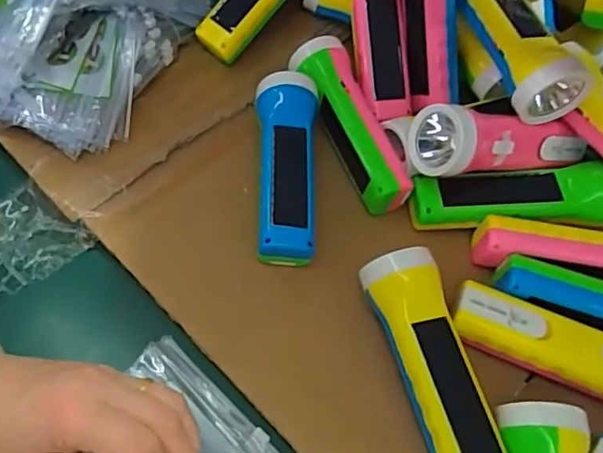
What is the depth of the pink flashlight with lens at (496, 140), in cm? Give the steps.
Edges: (405, 145), (586, 144)
Real size ≈ 14.3 cm
Size in the image = √((586 − 405)² + (145 − 144)²) = 181 px
Focal length ≈ 570 px
Distance from the camera = focal length × real size ÷ size in the image = 570 × 14.3 ÷ 181 = 45.0 cm
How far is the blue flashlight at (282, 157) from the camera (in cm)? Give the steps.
Edges: (286, 71), (286, 265)
Real size ≈ 16.0 cm
Size in the image = 265 − 71 = 194 px
Distance from the camera = focal length × real size ÷ size in the image = 570 × 16.0 ÷ 194 = 47.0 cm
